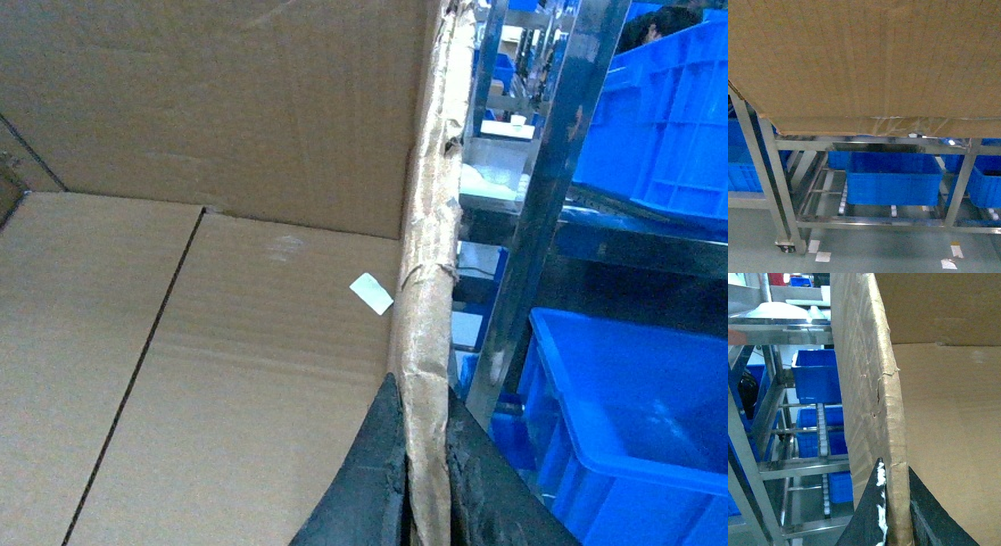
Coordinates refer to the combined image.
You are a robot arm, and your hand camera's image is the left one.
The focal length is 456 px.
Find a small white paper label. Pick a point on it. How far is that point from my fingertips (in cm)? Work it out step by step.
Where the fingertips would meet: pixel (413, 383), depth ≈ 10.1 cm
Small white paper label: pixel (371, 292), depth ≈ 30.2 cm
Ahead = object depth − fingertip depth = 30.2 − 10.1 = 20.1 cm
Right of the fingertips ≈ -1.0 cm
Down from the fingertips ≈ -1.5 cm
Distance = √(ahead² + right² + down²) = √(20.1² + (-1.0)² + (-1.5)²) = 20.2 cm
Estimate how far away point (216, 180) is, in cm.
30.1
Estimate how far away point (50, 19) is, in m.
0.220
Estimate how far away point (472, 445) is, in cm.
7.3
